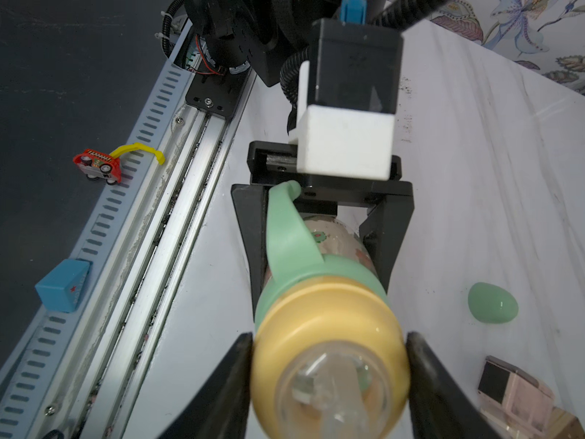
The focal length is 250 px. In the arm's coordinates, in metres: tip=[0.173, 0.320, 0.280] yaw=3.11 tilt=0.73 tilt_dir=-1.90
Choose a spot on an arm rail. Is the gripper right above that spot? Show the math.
Arm rail: pixel (197, 159)
Where the gripper would land: (329, 350)
Offset right in the image ≈ -0.131 m
Offset up in the image ≈ 0.178 m
Image right, in the arm's axes = (cos(yaw), sin(yaw)) = (cos(3.11), sin(3.11)) = (-1.000, 0.032)
Image up, in the arm's axes = (-sin(yaw), cos(yaw)) = (-0.032, -1.000)
Move = offset right * image right + offset up * image up = -0.131 * (-1.000, 0.032) + 0.178 * (-0.032, -1.000) = (0.125, -0.182) m
Goal = tip + move = (0.173, 0.320) + (0.125, -0.182) = (0.298, 0.138) m
Length of the move = sqrt(0.125^2 + (-0.182)^2) = 0.221 m
Lined up (within 0.02 m)? 0.221 >= 0.02, so no
